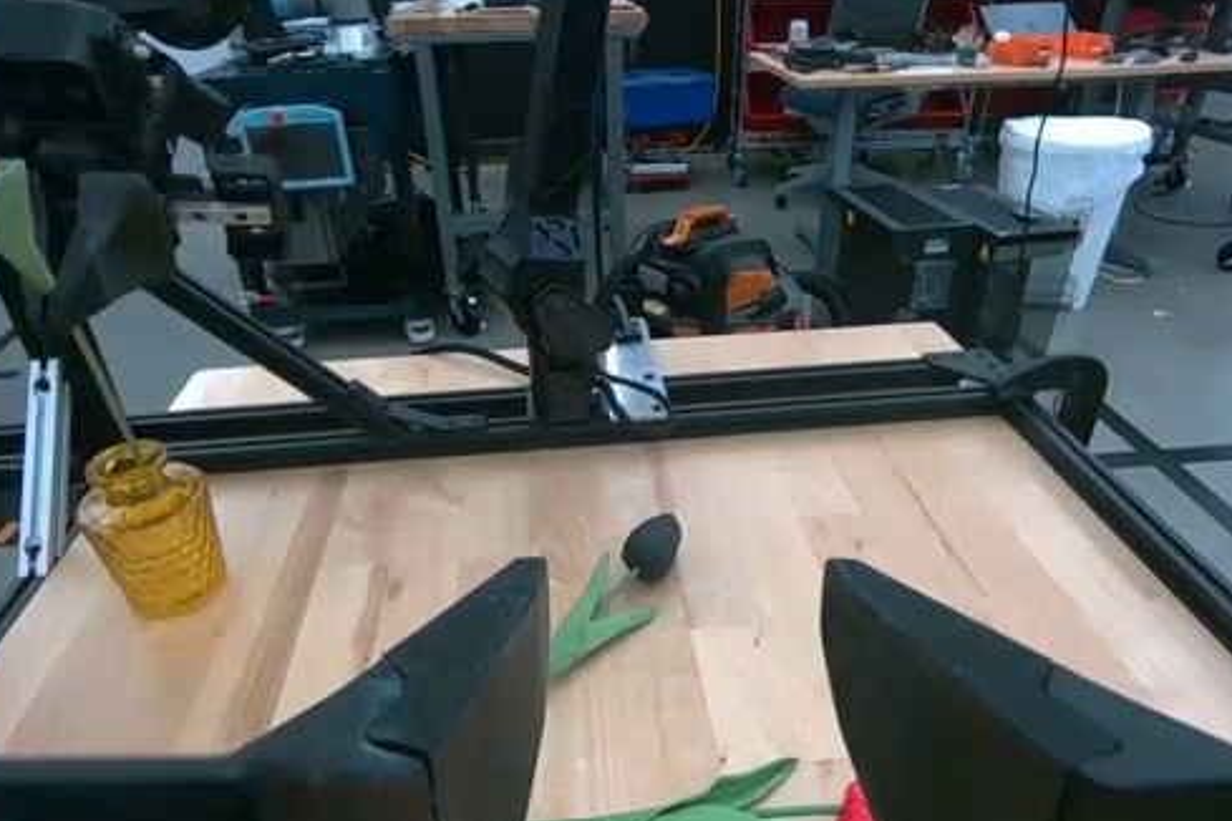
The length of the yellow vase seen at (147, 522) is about 11cm.
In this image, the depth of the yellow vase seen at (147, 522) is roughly 48cm.
